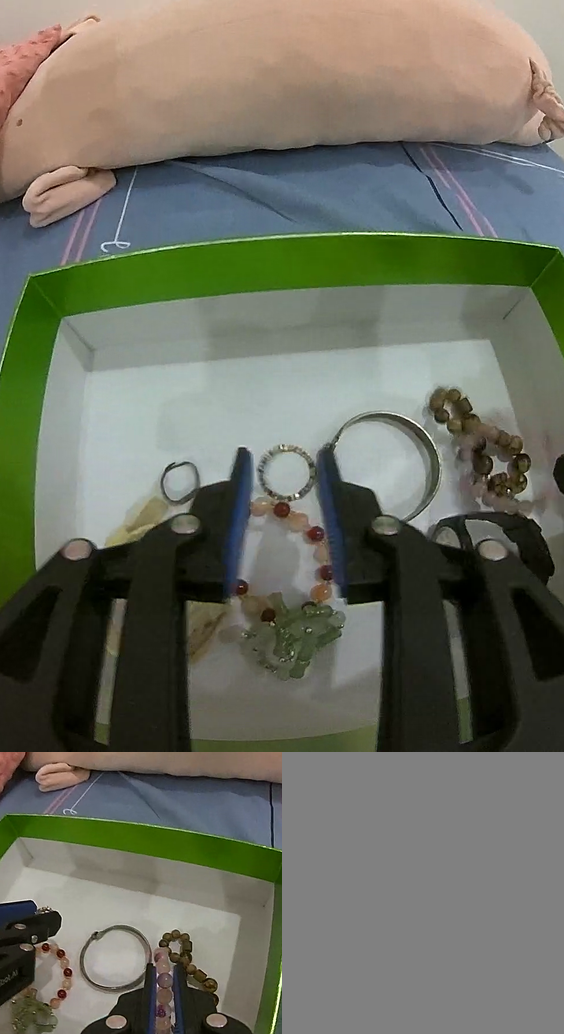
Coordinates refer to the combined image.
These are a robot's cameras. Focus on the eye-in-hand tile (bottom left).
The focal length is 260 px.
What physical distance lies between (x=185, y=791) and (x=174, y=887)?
0.560 feet

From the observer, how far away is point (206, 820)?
0.293 meters

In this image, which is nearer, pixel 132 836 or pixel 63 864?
pixel 132 836

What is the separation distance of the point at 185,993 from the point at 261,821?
0.859 feet

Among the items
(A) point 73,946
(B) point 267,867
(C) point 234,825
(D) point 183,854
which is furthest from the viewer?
(C) point 234,825

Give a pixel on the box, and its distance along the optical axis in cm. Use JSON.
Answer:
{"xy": [128, 833], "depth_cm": 20.5}

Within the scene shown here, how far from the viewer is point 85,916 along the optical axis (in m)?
0.239

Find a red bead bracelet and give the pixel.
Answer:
(59, 972)

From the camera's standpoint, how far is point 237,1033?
0.065 meters

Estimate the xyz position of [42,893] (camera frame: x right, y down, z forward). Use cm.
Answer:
(-10.6, 0.0, 26.4)

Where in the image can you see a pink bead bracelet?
[163,992]

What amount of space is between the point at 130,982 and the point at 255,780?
0.332m

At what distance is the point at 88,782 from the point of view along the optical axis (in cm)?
38.9

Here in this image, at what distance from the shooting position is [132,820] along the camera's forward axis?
0.314m

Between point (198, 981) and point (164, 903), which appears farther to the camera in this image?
point (164, 903)

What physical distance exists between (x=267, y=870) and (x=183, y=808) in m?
0.163

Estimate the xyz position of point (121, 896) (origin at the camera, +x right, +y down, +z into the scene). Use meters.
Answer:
(-0.019, 0.003, 0.245)

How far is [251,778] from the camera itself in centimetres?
31.4

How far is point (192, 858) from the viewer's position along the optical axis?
19.9cm

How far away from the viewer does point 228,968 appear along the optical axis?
18.9cm
